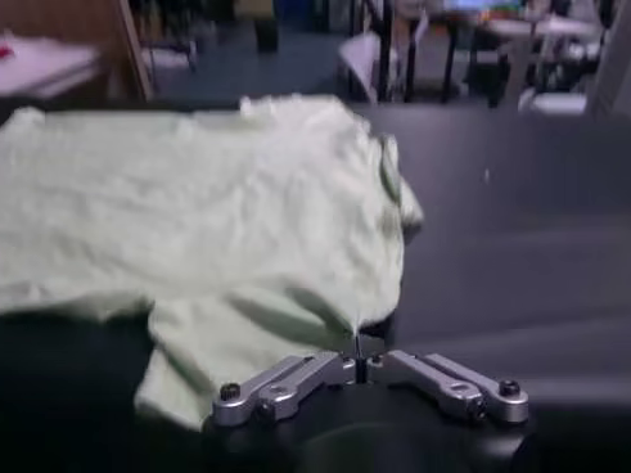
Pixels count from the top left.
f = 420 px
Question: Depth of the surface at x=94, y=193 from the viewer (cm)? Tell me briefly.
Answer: The surface at x=94, y=193 sits about 46.4 cm away.

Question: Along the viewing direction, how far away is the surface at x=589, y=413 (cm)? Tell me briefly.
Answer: It's 24.8 cm away.

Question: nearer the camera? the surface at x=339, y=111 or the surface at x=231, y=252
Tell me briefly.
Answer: The surface at x=231, y=252 is in front.

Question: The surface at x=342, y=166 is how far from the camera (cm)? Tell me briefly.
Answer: Maybe 50.2 cm.

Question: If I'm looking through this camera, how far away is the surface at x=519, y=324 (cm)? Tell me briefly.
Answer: That's 30.6 cm.

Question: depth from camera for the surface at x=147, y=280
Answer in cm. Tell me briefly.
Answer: 34.4 cm, roughly.

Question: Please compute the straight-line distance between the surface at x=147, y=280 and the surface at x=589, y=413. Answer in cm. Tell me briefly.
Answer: roughly 32.5 cm

